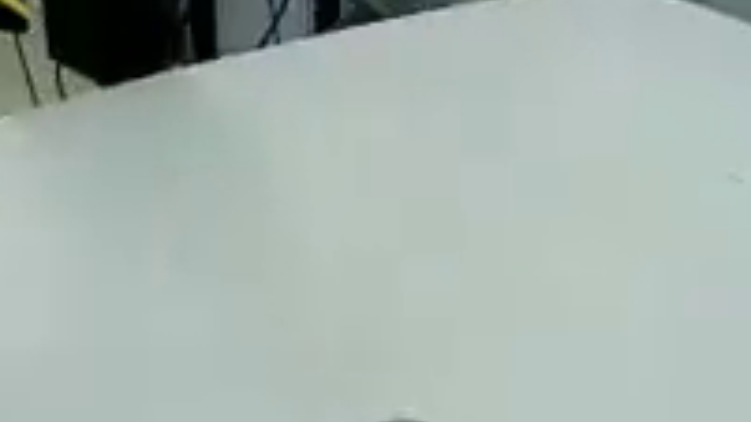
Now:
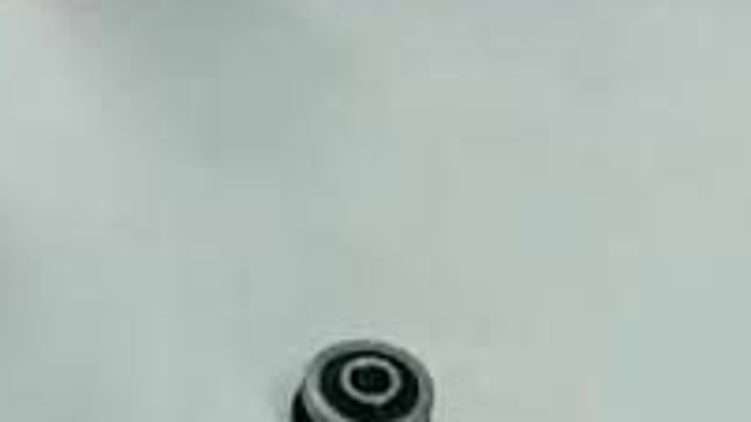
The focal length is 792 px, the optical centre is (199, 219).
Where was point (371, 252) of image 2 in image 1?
[373, 342]
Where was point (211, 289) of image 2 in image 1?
[255, 394]
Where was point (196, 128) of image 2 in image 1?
[197, 250]
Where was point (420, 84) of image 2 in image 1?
[374, 179]
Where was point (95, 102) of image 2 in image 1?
[100, 234]
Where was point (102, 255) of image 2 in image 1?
[156, 378]
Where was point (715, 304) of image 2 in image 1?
[651, 337]
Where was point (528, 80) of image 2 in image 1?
[464, 160]
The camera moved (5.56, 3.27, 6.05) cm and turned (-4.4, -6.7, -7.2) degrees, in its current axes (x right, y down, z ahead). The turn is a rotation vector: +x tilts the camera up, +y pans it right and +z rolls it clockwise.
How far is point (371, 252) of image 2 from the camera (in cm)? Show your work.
Match in image 1: (373, 342)
Lens distortion: small
With the camera's turn undone = (373, 342) rotated by (4.4, 6.7, 7.2) degrees = (457, 310)
Shift in x = 457 - 371 = 86 px
Pixels from centre = 457 - 199 = 258 px
Depth = (focal length * move right - pixels from centre * move ahead) / shift = (792 * 5.56 - 258 * 6.05) / 86 = (4403.52 - 1560.9) / 86 = 2842.62 / 86 = 33.1 cm
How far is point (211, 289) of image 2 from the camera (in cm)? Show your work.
Match in image 1: (255, 394)
Lens distortion: small
With the camera's turn undone = (255, 394) rotated by (4.4, 6.7, 7.2) degrees = (329, 345)
Shift in x = 329 - 211 = 118 px
Pixels from centre = 329 - 199 = 130 px
Depth = (focal length * move right - pixels from centre * move ahead) / shift = (792 * 5.56 - 130 * 6.05) / 118 = (4403.52 - 786.5) / 118 = 3617.02 / 118 = 30.7 cm
